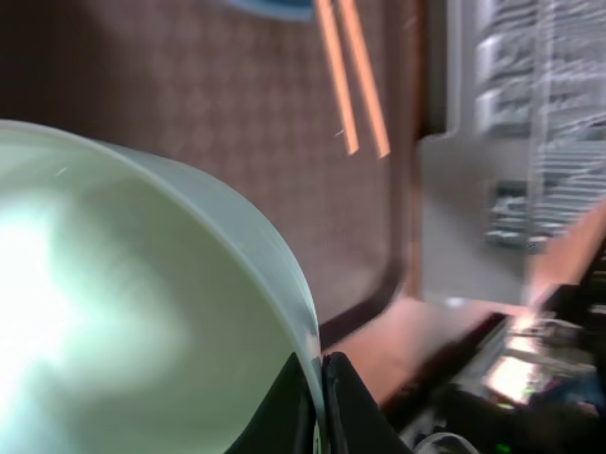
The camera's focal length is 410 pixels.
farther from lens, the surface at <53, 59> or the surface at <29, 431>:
the surface at <53, 59>
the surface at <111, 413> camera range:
139 mm
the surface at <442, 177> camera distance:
359 mm
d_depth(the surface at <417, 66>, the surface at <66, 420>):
213 mm
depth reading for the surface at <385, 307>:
339 mm
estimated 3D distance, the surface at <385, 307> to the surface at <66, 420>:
252 mm
